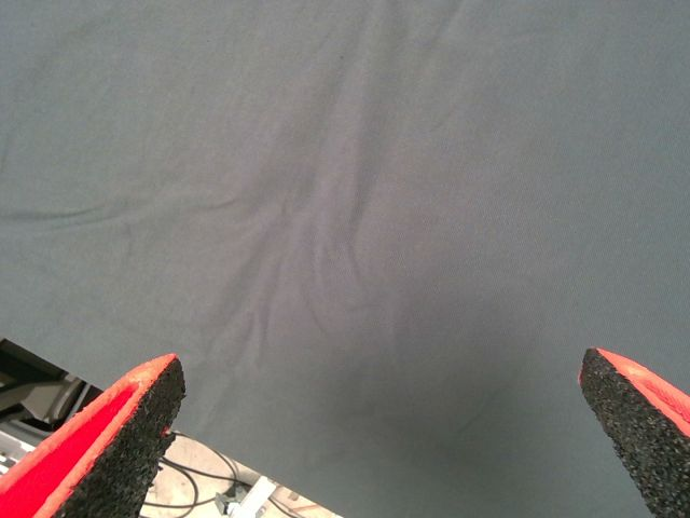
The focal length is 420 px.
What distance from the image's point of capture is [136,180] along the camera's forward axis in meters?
0.223

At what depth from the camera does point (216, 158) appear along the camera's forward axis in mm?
222

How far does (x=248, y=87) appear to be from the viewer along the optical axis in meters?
0.217

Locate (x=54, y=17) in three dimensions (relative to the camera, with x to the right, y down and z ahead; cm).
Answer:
(-14.9, -12.6, 20.9)

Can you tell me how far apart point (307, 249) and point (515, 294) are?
122mm

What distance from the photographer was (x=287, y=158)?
0.735 ft

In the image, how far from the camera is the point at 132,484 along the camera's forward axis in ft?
0.245

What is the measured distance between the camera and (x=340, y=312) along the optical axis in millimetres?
239

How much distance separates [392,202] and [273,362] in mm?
114

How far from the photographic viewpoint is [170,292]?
0.233m

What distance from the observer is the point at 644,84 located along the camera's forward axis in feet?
0.737

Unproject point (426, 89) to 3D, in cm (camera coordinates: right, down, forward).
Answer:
(4.2, -9.5, 22.1)

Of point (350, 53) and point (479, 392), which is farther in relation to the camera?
point (479, 392)

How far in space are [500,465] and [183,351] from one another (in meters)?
0.204

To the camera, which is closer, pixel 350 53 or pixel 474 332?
pixel 350 53

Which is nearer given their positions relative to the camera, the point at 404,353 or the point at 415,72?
the point at 415,72

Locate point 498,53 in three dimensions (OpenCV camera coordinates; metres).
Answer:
(0.080, -0.114, 0.220)

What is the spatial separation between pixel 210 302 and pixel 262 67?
13.0 cm

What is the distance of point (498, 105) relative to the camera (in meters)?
0.224

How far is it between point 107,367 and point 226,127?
0.501 ft

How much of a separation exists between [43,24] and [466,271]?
0.257 metres
